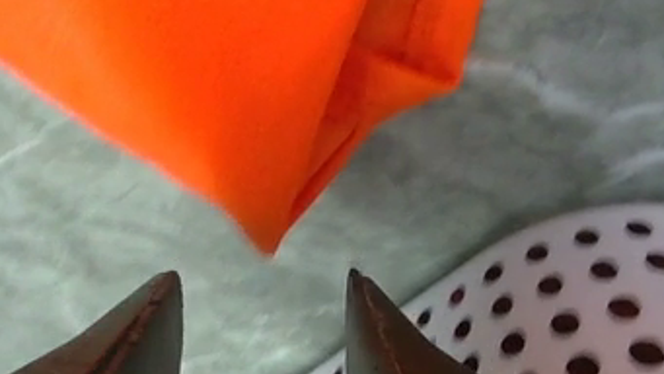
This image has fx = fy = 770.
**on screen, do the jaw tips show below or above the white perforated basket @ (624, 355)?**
above

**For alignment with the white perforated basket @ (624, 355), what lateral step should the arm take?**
0.070m right

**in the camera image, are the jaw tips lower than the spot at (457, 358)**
no

